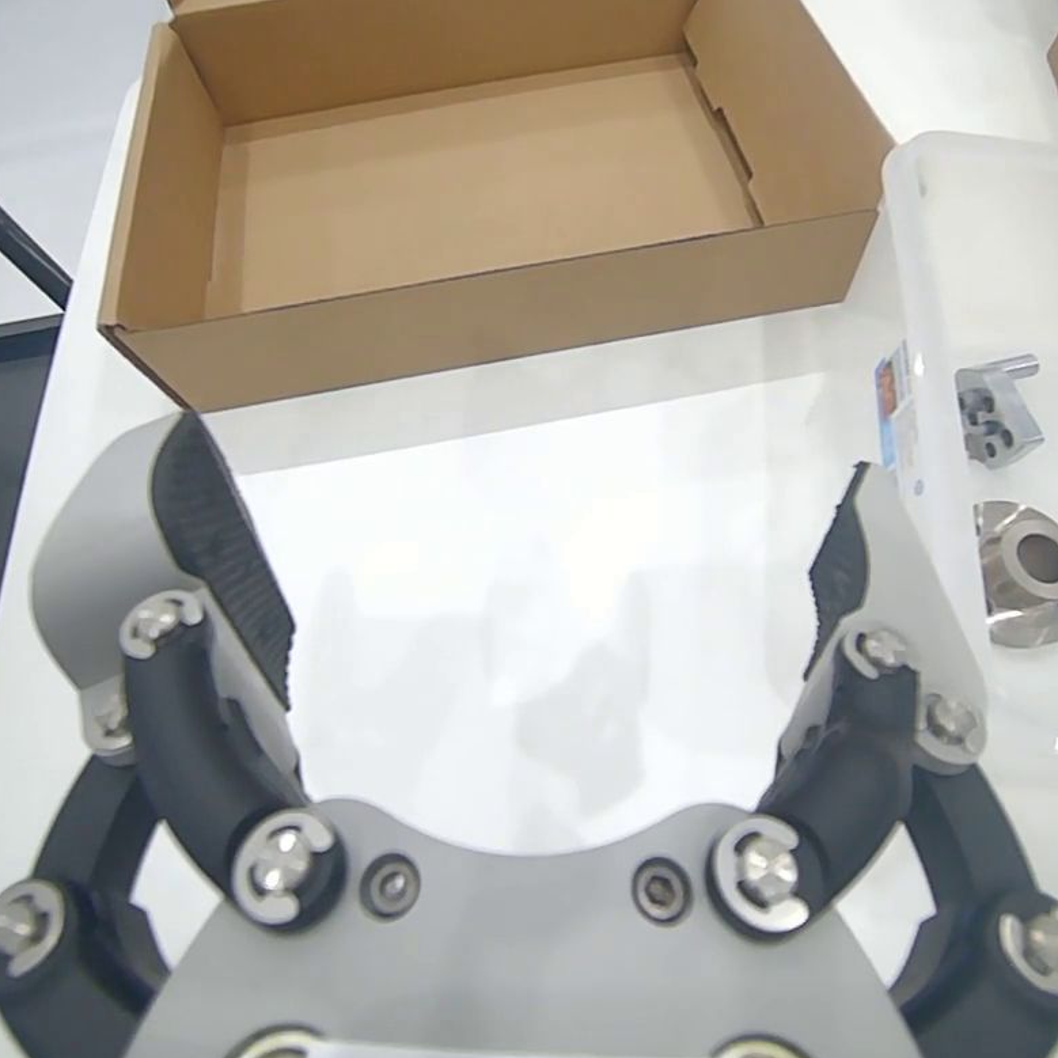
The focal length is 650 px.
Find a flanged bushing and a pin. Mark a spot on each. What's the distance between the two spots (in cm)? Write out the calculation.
Flanged bushing: at (1035, 569), depth ~ 23.8 cm
Pin: at (997, 410), depth ~ 25.8 cm
Gap in the image plane ~ 6.1 cm
Depth gap = 25.8 - 23.8 = 2.0 cm
Straight-line distance = sqrt(gap in the image plane**2 + depth gap**2) = sqrt(6.1**2 + 2.0**2) = 6.4 cm
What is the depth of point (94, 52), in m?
1.256
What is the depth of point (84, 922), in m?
0.068
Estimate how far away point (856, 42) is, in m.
0.385
